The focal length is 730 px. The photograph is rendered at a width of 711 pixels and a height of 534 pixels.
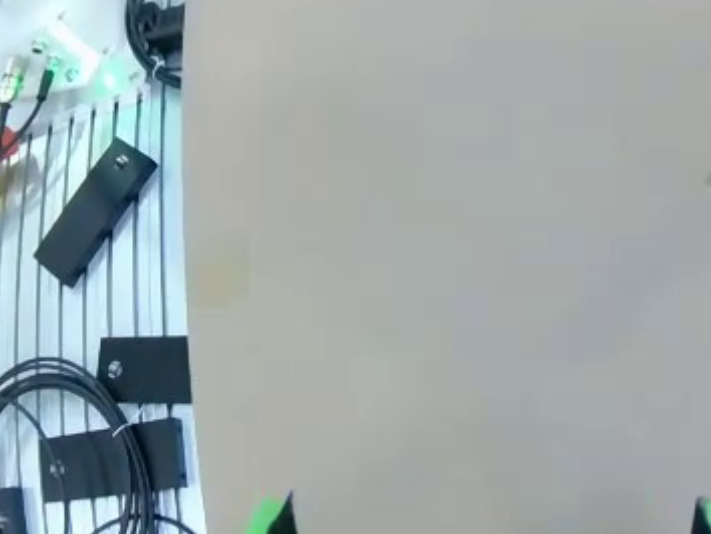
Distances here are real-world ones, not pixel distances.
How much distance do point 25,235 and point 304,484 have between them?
50.9 cm

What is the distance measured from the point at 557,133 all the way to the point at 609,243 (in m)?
0.082

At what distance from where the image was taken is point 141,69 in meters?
0.716

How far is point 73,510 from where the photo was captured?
25.14 inches

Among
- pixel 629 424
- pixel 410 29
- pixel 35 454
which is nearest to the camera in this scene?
pixel 629 424

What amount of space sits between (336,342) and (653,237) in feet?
0.662

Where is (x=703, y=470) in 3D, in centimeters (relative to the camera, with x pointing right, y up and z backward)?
(18.5, -10.8, -34.9)

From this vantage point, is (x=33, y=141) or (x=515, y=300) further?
(x=33, y=141)

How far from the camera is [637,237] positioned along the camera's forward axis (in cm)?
40.5

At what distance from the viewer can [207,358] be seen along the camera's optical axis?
0.474 meters

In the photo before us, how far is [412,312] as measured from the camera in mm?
439

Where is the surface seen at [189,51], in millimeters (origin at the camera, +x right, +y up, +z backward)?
(-139, 179, -580)

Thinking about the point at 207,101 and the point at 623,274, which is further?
the point at 207,101

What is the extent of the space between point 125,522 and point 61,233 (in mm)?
313

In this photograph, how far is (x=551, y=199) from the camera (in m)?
0.432

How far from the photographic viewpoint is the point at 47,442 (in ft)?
2.157

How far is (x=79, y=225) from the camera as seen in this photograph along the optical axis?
2.412 feet

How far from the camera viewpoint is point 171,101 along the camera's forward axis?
733 mm

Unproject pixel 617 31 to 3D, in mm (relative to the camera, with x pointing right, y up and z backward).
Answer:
(173, 162, -455)

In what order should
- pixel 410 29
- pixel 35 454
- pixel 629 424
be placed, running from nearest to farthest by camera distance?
pixel 629 424
pixel 410 29
pixel 35 454

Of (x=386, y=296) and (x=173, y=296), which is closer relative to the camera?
(x=386, y=296)

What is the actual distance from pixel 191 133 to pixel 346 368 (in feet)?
0.753

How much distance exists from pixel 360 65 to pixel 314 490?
0.296 metres
